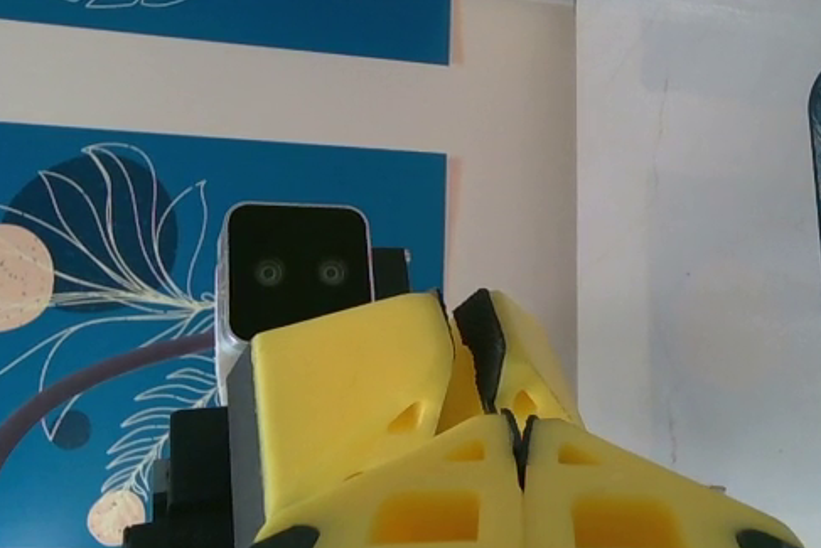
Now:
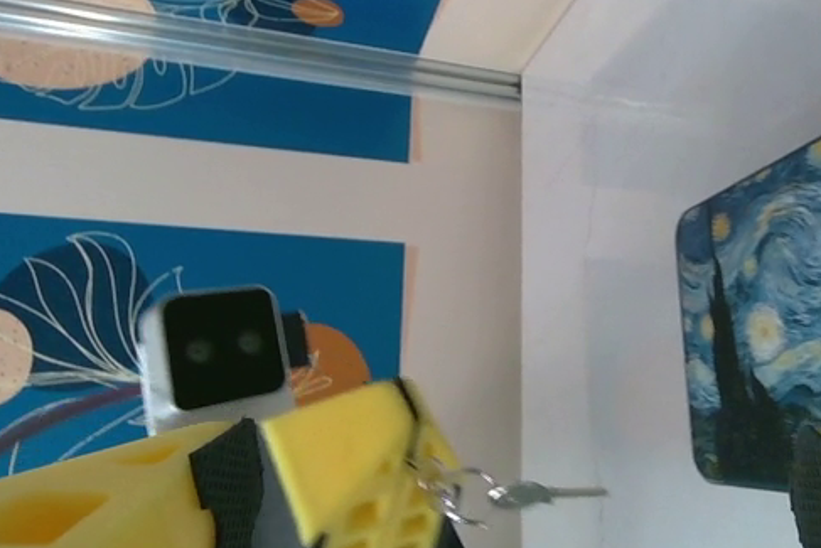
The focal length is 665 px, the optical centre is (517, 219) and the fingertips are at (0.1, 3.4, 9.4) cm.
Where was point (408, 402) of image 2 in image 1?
[447, 319]
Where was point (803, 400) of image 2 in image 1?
out of view
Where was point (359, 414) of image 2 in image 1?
[378, 333]
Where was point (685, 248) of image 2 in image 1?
out of view
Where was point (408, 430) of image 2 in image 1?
[446, 361]
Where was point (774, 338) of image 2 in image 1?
out of view
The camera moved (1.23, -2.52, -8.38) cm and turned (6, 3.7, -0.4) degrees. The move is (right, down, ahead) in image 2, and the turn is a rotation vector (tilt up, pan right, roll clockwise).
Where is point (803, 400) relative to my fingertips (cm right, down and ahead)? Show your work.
In image 1: out of view, so can't triangulate
Estimated depth ~ 24.7 cm
Right of the camera = (x - centre x) * depth / focal length = (803 - 517) * 24.7 / 665 = 10.6 cm
Down from the camera = (y - centre y) * depth / focal length = (400 - 219) * 24.7 / 665 = 6.7 cm
Offset = (right, down, depth) - fingertips = (10.6, 6.7, 24.7) - (0.1, 3.4, 9.4) = (10.5, 3.3, 15.3) cm
Between the fingers? no
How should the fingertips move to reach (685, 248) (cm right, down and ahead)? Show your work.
In image 1: out of view, so can't triangulate
Estimated depth ~ 33.2 cm
Right of the camera = (x - centre x) * depth / focal length = (685 - 517) * 33.2 / 665 = 8.4 cm
Down from the camera = (y - centre y) * depth / focal length = (248 - 219) * 33.2 / 665 = 1.4 cm
Offset = (right, down, depth) - fingertips = (8.4, 1.4, 33.2) - (0.1, 3.4, 9.4) = (8.3, -2.0, 23.8) cm
Between the fingers? no
